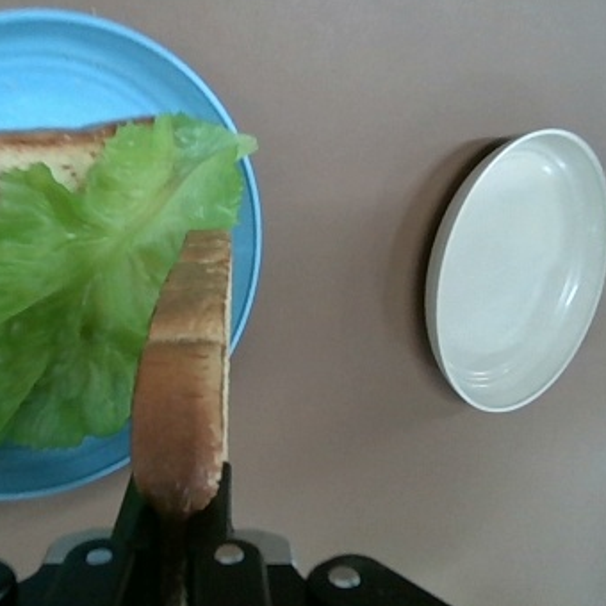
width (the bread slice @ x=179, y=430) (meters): 0.019
